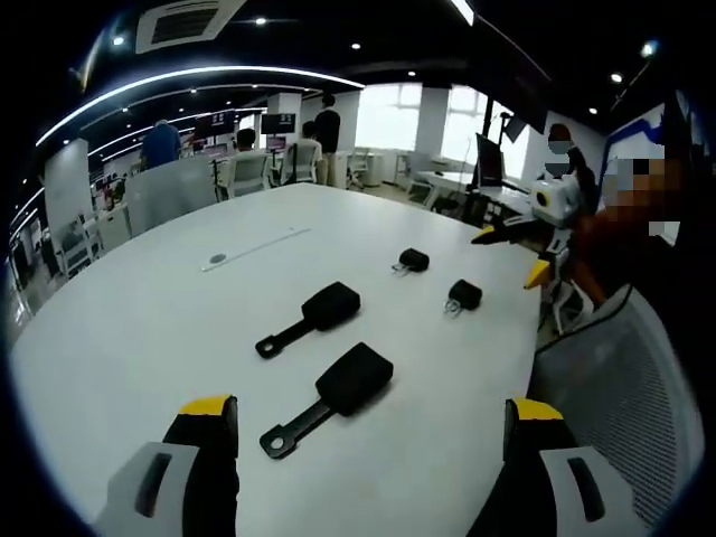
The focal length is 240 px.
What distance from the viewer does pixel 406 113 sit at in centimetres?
382.7

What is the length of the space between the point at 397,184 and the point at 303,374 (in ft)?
15.967

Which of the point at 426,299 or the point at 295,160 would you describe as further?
the point at 295,160

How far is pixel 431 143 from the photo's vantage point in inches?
151.64

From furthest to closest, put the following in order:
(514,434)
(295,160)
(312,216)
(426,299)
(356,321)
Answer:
1. (295,160)
2. (312,216)
3. (426,299)
4. (356,321)
5. (514,434)

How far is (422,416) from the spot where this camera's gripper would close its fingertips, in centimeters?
14.6

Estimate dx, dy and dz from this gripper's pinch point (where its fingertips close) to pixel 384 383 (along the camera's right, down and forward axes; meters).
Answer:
(0.012, 0.042, 0.113)

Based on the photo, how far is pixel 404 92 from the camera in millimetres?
3619

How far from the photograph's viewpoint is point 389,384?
0.257 m

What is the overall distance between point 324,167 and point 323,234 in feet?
9.955

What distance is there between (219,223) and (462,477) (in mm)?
875

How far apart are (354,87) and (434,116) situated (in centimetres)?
218.0

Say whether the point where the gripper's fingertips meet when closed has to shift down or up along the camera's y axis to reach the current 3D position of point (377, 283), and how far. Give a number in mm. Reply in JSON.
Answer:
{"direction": "up", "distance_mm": 62}

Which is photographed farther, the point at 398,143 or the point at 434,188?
the point at 398,143

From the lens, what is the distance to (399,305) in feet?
1.234

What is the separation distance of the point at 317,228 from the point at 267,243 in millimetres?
146

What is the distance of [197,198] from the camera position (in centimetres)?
82.2

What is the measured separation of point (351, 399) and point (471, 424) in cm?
13.7

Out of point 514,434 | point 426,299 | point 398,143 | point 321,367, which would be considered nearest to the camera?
point 514,434

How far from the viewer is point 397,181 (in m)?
4.508

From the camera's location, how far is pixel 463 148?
3566 millimetres

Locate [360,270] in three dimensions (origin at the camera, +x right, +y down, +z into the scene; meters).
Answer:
(-0.015, -0.030, 0.459)

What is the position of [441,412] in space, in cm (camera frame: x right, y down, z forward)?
(8.0, 14.0, 22.6)

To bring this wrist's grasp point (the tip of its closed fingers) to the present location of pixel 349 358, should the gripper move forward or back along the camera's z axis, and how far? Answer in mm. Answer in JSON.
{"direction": "forward", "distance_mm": 135}

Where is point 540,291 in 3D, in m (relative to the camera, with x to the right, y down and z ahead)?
(0.402, 0.013, 0.447)

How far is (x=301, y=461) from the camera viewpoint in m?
0.173

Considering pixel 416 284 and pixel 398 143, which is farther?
pixel 398 143
